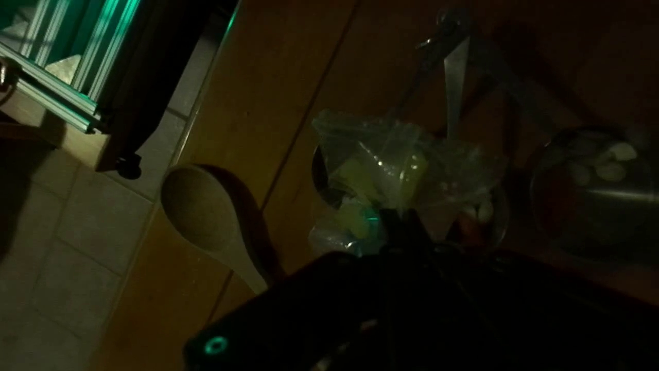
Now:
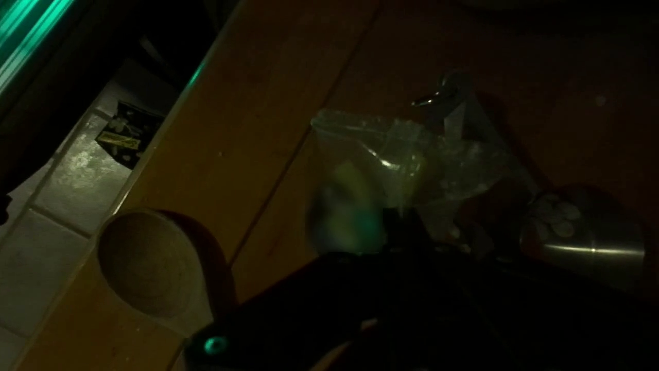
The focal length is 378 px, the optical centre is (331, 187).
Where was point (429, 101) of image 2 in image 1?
[428, 40]
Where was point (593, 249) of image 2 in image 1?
[651, 195]
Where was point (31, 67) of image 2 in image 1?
[125, 52]
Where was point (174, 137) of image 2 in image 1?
[209, 103]
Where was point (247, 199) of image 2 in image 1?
[271, 153]
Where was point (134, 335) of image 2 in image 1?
[196, 263]
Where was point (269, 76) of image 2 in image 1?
[281, 37]
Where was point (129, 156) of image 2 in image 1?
hidden
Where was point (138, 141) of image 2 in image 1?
hidden
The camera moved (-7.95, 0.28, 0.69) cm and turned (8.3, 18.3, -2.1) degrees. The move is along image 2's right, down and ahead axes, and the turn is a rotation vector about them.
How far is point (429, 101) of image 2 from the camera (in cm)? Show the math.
Match in image 1: (428, 40)
Lens distortion: small
Without the rotation = (428, 40) rotated by (-8.3, -18.3, 2.1) degrees = (308, 105)
Disparity in x = 308 − 429 = -121 px
Pixels from centre = 308 − 331 = -23 px
Depth = (focal length × move right − pixels from centre × move ahead) / disparity = (378 × (-7.95) − (-23) × 0.69) / (-121) = (-3005.1 − (-15.87)) / (-121) = -2989.23 / (-121) = 24.7 cm
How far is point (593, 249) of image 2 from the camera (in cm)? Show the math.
Match in image 1: (651, 195)
Lens distortion: small
Without the rotation = (651, 195) rotated by (-8.3, -18.3, 2.1) degrees = (485, 252)
Disparity in x = 485 − 593 = -108 px
Pixels from centre = 485 − 331 = 154 px
Depth = (focal length × move right − pixels from centre × move ahead) / disparity = (378 × (-7.95) − 154 × 0.69) / (-108) = (-3005.1 − 106.26) / (-108) = -3111.36 / (-108) = 28.8 cm
